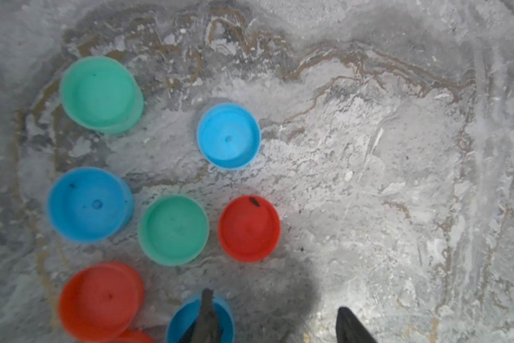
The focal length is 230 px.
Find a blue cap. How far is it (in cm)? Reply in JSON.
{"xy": [229, 137], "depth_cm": 10.0}
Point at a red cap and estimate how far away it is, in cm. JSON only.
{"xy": [249, 221], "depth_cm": 10.0}
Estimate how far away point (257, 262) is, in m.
0.104
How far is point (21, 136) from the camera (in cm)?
8.8
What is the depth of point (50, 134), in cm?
9.0
